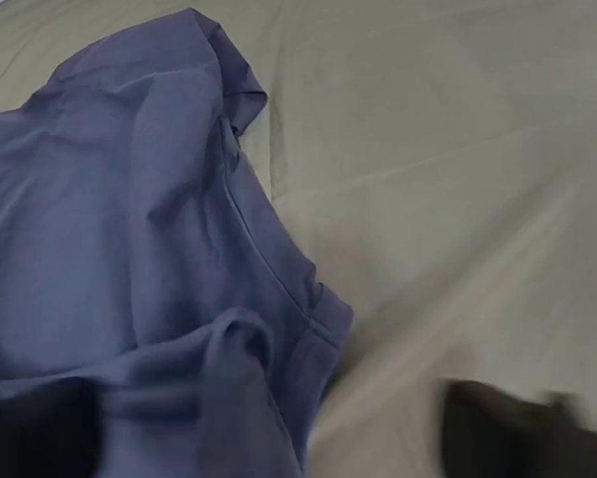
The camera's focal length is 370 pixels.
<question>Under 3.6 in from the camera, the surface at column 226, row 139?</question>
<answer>Nope</answer>
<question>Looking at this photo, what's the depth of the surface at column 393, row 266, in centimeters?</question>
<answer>Its depth is about 18 cm.</answer>
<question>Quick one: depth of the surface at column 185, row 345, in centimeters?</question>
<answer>18 cm.</answer>
